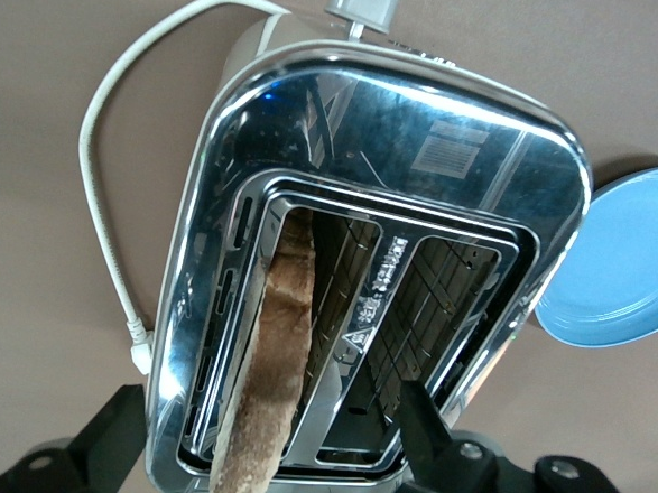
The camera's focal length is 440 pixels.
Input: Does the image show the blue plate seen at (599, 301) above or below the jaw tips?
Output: above
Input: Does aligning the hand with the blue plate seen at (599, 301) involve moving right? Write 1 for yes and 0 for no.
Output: 1
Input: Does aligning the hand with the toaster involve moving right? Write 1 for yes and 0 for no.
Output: 1
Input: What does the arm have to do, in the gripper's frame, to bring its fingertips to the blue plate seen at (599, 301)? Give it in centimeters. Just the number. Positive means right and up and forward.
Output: [31.2, -3.6, 27.3]
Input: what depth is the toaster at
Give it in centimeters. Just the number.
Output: 14.9
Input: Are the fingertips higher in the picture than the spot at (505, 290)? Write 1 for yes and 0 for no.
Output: 0
